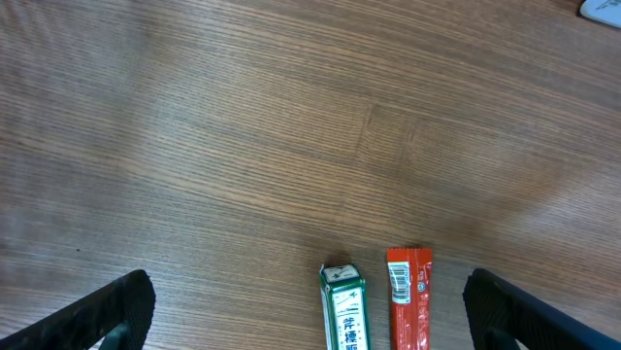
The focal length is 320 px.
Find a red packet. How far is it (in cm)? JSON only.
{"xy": [408, 259], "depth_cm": 24.7}
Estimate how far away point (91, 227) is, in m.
0.226
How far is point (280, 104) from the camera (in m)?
0.230
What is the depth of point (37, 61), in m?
0.210
